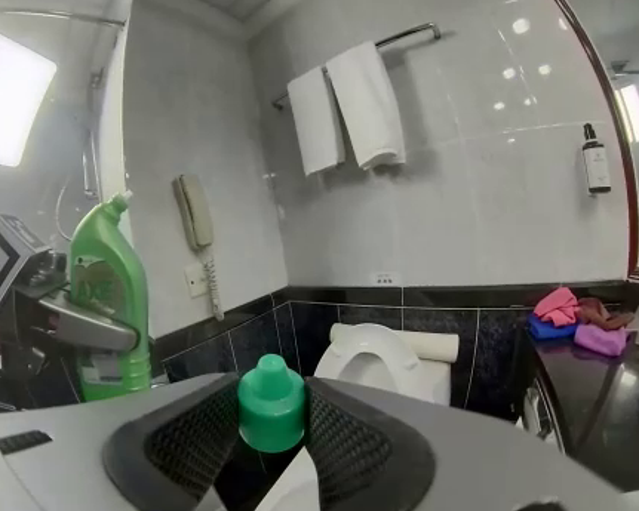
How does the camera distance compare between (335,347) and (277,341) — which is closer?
(335,347)

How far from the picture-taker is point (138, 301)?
0.171m

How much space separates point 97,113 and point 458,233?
57.28 inches

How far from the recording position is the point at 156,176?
49.1 centimetres

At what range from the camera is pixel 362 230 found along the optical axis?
29.38 inches

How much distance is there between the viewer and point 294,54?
0.732 metres

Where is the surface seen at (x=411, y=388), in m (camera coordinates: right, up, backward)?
(0.227, -0.308, -0.481)

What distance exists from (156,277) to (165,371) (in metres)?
0.261

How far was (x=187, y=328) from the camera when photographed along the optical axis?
54.3 centimetres

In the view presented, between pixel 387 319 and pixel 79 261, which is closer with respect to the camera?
pixel 79 261

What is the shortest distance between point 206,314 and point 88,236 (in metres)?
0.510

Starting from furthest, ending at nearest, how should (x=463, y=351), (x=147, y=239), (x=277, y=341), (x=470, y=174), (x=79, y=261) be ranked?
(x=277, y=341) > (x=463, y=351) > (x=470, y=174) > (x=147, y=239) > (x=79, y=261)

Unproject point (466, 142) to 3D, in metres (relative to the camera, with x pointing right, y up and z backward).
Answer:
(0.415, 0.304, -0.551)

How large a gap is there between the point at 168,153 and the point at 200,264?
0.348 metres

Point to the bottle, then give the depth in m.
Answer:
[107,301], 0.154 m

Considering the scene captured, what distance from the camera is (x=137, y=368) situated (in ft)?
0.525

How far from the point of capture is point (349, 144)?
713mm

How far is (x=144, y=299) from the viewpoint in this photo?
0.180 metres
